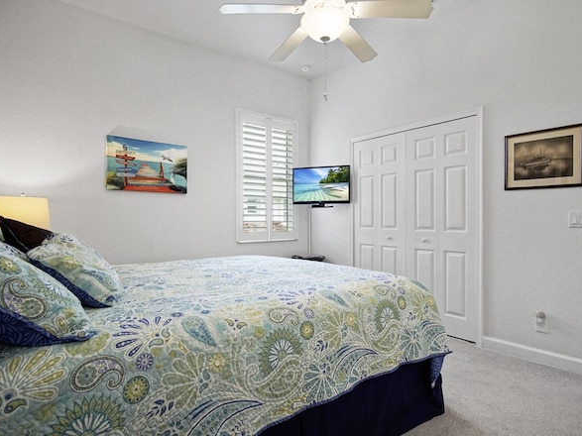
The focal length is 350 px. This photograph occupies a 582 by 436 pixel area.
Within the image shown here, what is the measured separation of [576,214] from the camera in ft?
8.24

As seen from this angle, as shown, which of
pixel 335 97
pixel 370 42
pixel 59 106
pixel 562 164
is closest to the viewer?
pixel 562 164

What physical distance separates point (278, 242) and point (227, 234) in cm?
75

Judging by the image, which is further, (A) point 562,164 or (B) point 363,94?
(B) point 363,94

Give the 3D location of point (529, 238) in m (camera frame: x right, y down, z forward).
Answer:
(1.93, 0.16, 2.76)

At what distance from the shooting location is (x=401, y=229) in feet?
12.2

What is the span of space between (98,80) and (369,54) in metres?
2.47

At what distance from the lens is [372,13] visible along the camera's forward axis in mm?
2266

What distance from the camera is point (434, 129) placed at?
11.2ft

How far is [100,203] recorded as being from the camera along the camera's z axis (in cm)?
329

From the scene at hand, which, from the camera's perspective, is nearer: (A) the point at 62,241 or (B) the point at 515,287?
(A) the point at 62,241

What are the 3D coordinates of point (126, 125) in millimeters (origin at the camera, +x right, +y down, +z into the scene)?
(-1600, -903, 3429)

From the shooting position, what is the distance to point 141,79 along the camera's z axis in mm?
3506

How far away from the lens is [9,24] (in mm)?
2883

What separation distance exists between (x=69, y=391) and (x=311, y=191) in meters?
3.66

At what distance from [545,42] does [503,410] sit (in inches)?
106

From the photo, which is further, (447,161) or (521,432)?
(447,161)

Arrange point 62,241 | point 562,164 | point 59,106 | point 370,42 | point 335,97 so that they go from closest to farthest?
1. point 62,241
2. point 562,164
3. point 59,106
4. point 370,42
5. point 335,97

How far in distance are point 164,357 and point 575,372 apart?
2.92 meters

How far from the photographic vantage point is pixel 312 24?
7.21 ft

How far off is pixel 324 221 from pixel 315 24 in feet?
9.19

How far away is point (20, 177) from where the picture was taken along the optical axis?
2929mm

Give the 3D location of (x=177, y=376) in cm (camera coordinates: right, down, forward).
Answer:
(-35, 49, 109)
